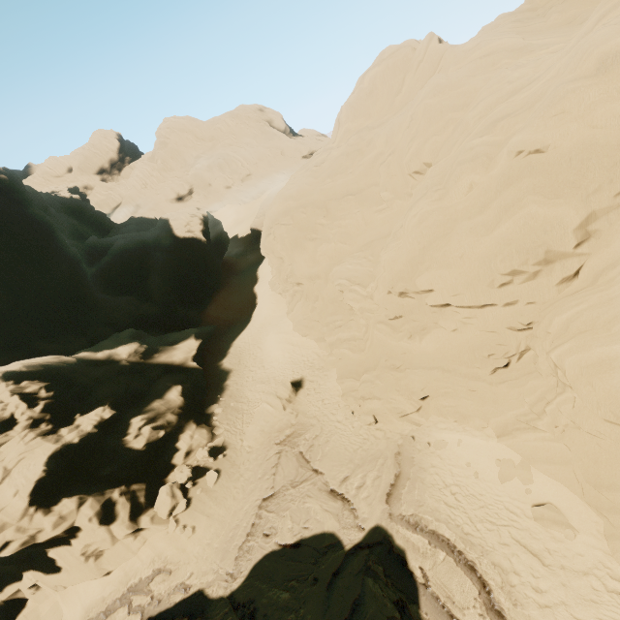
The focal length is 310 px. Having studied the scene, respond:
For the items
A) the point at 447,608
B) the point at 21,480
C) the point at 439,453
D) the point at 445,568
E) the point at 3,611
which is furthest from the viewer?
the point at 3,611

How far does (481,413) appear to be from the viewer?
13.5 metres

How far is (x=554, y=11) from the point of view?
1619 cm

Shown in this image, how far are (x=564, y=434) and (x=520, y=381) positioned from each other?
3.13 m

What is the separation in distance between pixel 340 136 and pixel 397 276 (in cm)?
1576

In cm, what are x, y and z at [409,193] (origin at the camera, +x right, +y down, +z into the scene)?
(580, -681, 1809)

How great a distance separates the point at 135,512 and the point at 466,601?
15.9 metres

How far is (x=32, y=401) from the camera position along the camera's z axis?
731 inches

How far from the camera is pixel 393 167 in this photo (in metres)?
18.4

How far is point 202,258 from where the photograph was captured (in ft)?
132

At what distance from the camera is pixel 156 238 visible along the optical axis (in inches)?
1624

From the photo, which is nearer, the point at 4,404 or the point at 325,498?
the point at 325,498

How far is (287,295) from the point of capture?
2981cm

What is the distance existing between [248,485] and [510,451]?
1330cm

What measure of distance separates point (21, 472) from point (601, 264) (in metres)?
26.0

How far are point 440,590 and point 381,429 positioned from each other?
6813 mm

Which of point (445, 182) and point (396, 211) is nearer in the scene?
point (445, 182)

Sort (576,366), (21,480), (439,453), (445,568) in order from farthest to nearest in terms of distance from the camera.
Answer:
(21,480), (439,453), (445,568), (576,366)

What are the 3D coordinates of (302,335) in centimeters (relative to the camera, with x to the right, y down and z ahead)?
(-64, 225, 2716)

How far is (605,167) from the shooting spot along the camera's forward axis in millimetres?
8633

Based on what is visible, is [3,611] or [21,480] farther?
[3,611]

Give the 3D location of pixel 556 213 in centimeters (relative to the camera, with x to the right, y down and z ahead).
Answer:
(730, -285, 918)

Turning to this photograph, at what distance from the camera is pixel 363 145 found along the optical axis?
21.4m
